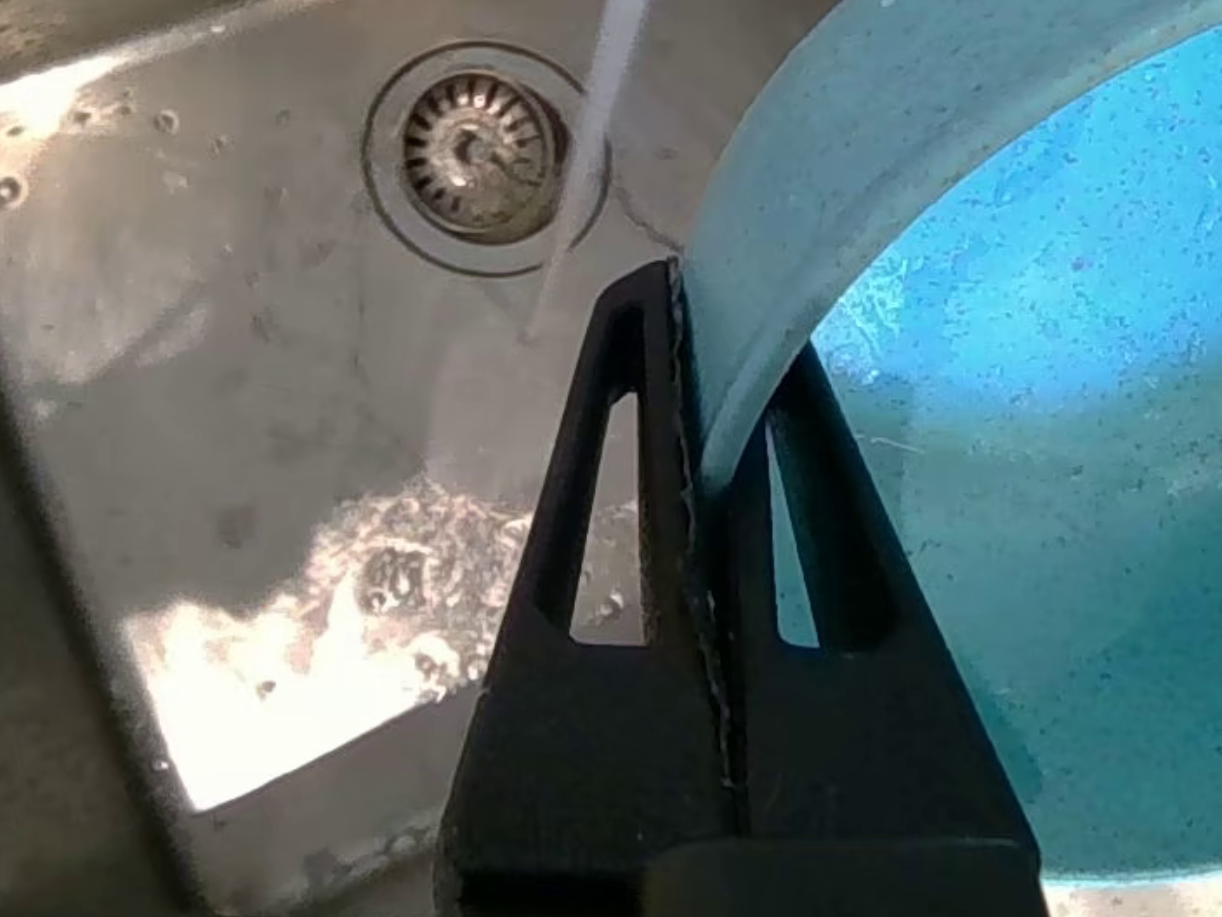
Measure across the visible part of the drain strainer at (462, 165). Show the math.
Actual size: about 10.7 cm
Edges: (443, 264), (487, 44)
Apparent size = sqrt((487 - 443)^2 + (264 - 44)^2) = 224 px
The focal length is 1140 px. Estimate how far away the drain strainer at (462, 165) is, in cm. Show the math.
Depth = focal length * actual size / apparent size = 1140 * 10.7 / 224 = 54.5 cm
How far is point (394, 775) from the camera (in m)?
0.474
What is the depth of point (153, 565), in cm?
46.4
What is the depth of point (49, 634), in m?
0.410
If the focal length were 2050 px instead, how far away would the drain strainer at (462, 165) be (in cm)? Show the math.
Depth = focal length * actual size / apparent size = 2050 * 10.7 / 224 = 97.9 cm
